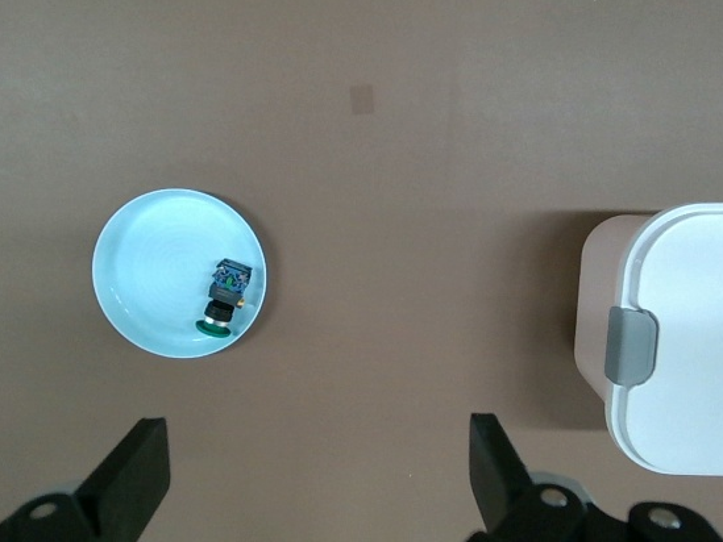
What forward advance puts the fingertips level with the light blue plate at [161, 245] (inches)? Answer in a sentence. It's 15.4in.
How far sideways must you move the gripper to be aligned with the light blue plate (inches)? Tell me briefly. 7.9in left, roughly.
